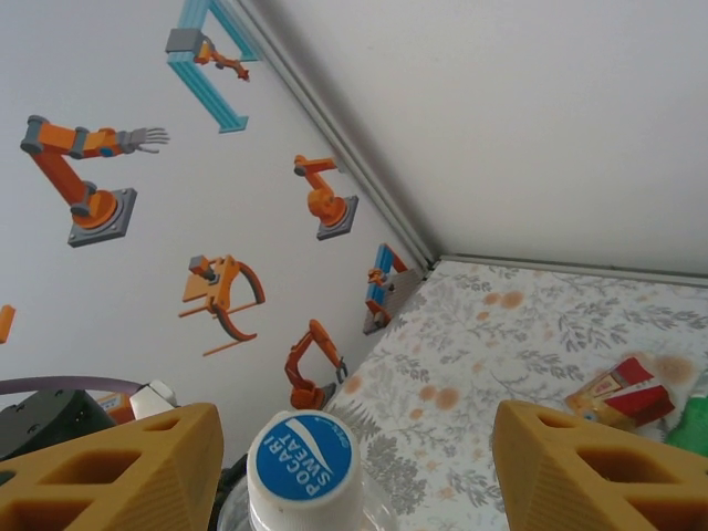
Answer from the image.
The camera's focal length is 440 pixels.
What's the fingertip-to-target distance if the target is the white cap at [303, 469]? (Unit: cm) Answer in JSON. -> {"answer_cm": 2.7}
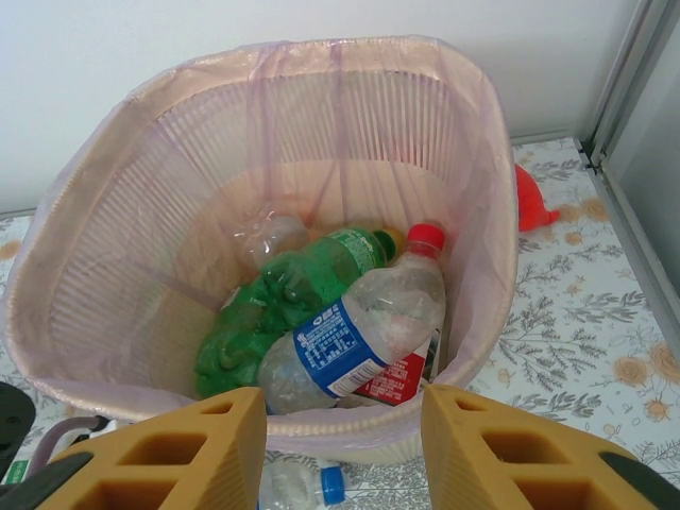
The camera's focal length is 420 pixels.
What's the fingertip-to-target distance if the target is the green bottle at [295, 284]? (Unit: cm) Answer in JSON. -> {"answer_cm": 23.0}
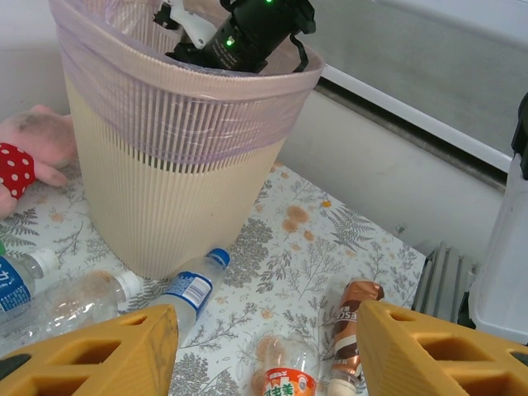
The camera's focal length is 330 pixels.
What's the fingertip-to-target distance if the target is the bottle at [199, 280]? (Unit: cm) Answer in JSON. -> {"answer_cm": 31.7}
